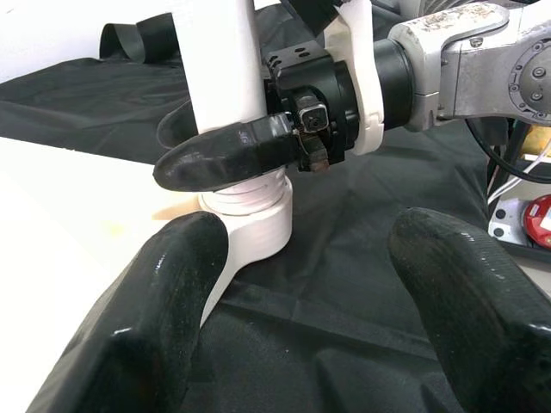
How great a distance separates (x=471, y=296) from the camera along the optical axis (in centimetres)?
6.4

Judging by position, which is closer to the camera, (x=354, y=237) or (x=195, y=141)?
(x=195, y=141)

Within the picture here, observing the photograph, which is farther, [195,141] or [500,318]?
[195,141]

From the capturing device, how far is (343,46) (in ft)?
0.546

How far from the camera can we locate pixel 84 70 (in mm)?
498

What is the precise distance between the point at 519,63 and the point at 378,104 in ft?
0.245

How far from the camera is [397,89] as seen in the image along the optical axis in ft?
0.574

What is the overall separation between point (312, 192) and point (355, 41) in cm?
12.1

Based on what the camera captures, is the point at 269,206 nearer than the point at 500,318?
No

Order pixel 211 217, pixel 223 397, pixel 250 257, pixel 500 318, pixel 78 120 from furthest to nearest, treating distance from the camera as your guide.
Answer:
pixel 78 120 > pixel 250 257 > pixel 223 397 > pixel 211 217 > pixel 500 318

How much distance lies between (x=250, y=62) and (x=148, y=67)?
16.73 inches

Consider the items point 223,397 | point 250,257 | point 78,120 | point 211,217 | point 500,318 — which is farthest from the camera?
point 78,120

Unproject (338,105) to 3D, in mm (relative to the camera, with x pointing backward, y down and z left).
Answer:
(-164, -47, -28)

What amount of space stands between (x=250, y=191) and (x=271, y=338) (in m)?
0.075

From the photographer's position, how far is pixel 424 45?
167 millimetres

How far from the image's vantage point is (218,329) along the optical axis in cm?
18.0

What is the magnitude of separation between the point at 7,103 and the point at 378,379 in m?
0.500

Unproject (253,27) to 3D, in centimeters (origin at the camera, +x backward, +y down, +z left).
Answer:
(-15.5, -8.0, 1.1)

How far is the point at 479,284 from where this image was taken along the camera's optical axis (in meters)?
0.063

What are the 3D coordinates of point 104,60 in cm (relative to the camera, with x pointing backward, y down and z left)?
(-54.1, -22.7, 27.0)

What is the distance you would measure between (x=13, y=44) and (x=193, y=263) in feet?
1.946

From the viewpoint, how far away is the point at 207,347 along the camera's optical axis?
0.566 ft

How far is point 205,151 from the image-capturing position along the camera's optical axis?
155 mm
